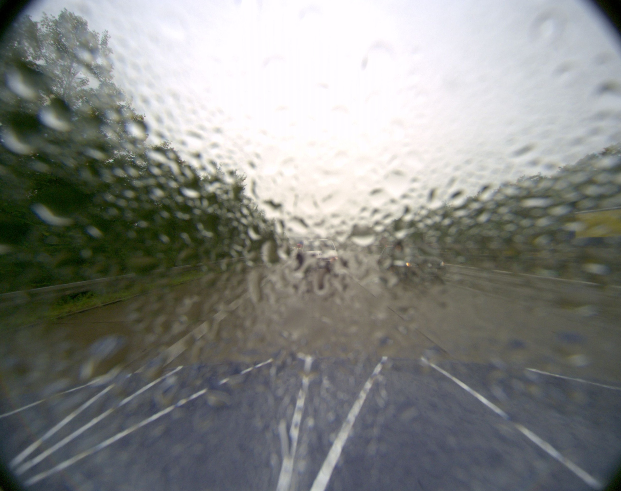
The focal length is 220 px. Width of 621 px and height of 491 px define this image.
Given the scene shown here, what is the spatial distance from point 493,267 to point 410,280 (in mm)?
6230

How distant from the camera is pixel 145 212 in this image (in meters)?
15.6

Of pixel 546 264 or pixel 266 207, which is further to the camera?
pixel 266 207

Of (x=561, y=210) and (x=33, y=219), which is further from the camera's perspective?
(x=561, y=210)

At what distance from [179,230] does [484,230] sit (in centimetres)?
5459

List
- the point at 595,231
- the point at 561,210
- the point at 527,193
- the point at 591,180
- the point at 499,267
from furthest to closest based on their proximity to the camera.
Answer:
the point at 527,193 > the point at 561,210 > the point at 591,180 > the point at 595,231 > the point at 499,267

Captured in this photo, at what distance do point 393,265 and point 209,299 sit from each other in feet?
26.8

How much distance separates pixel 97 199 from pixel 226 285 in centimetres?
809

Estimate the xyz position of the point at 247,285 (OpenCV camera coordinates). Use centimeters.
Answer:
(-283, 166, 968)

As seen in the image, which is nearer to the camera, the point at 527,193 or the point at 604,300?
the point at 604,300

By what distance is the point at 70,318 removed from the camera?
530cm

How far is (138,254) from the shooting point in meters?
12.4

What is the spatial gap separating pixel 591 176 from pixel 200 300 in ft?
166

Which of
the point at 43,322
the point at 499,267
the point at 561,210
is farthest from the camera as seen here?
the point at 561,210

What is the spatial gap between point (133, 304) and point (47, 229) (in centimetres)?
552

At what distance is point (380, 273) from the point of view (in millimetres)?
12196

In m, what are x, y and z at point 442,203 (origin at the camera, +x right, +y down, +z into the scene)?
(40.44, -13.86, 67.52)

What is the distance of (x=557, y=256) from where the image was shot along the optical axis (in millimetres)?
10670

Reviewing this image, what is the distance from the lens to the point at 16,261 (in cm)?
849

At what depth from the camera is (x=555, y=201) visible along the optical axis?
33655 mm

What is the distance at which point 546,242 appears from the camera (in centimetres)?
3262

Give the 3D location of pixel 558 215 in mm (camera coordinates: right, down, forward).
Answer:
(35958, -4720, 31756)

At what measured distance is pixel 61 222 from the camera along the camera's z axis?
908cm
